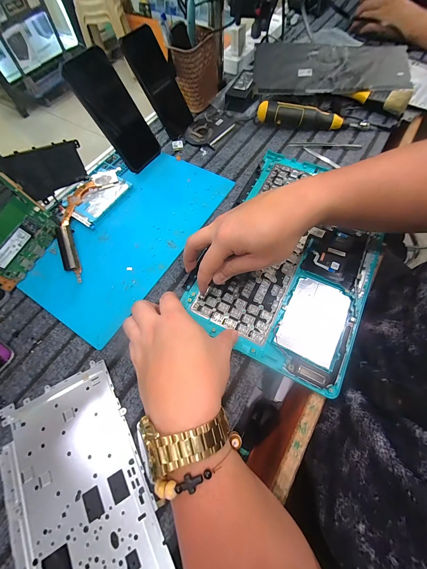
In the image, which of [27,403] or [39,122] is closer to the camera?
[27,403]

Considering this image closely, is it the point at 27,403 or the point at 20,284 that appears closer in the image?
the point at 27,403

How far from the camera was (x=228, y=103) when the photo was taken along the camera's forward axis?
48.7cm

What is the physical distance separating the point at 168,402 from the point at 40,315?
0.856ft

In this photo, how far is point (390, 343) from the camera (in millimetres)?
285

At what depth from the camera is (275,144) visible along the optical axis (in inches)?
18.03

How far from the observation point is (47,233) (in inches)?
14.46

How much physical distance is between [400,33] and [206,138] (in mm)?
563

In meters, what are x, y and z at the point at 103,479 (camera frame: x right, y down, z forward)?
(-0.116, 0.206, 0.246)

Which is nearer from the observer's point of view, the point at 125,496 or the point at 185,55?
the point at 125,496

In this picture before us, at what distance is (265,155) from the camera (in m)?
0.440

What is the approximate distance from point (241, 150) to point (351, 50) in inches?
12.79

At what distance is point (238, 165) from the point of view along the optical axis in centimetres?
44.0

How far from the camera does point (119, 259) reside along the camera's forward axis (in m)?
0.359

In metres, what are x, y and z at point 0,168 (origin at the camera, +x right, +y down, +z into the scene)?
(-0.292, -0.159, 0.319)

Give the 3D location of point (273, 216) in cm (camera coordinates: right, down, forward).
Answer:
(6.1, -7.0, 23.8)

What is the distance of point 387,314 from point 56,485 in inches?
17.88

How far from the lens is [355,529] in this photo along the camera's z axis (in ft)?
0.628

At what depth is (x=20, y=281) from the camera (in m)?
0.350

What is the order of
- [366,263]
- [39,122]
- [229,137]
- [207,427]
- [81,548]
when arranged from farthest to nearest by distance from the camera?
[39,122]
[229,137]
[366,263]
[81,548]
[207,427]

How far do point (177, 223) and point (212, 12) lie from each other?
0.426m

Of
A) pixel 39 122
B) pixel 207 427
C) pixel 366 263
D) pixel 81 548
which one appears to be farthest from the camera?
pixel 39 122

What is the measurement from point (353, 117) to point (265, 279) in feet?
1.339
